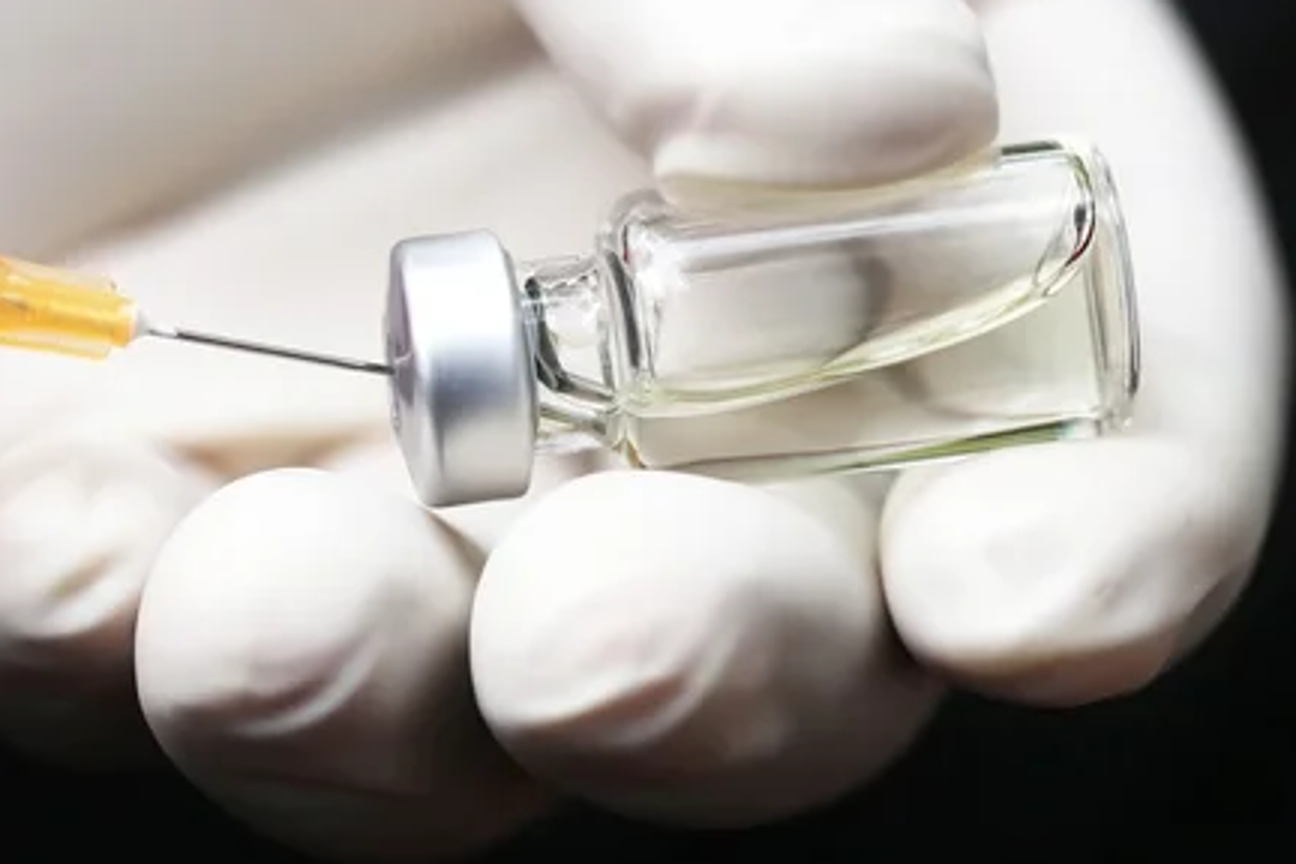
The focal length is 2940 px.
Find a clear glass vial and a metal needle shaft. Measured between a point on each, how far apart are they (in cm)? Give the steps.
Clear glass vial: pixel (775, 334), depth ≈ 14.5 cm
Metal needle shaft: pixel (265, 349), depth ≈ 14.3 cm
Gap across the image ≈ 2.5 cm
Depth gap = 14.5 − 14.3 = 0.2 cm
Straight-line distance = √(gap across the image² + depth gap²) = √(2.5² + 0.2²) = 2.5 cm
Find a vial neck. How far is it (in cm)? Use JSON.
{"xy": [577, 349], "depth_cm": 14.8}
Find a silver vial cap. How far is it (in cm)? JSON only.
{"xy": [460, 370], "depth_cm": 13.6}
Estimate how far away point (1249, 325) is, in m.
0.15
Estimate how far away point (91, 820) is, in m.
0.14
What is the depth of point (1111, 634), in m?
0.13
